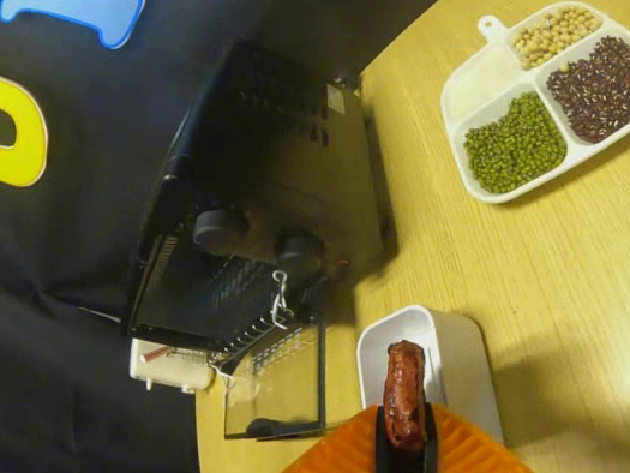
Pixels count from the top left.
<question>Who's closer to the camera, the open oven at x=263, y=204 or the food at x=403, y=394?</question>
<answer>food</answer>
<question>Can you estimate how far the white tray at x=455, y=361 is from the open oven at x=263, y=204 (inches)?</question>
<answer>6.5</answer>
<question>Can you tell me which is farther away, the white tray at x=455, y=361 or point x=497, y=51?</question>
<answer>point x=497, y=51</answer>
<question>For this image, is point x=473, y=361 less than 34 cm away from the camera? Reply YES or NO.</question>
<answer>YES</answer>
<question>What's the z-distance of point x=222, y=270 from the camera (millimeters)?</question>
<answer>559</answer>
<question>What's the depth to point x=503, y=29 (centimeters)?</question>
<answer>22.9</answer>
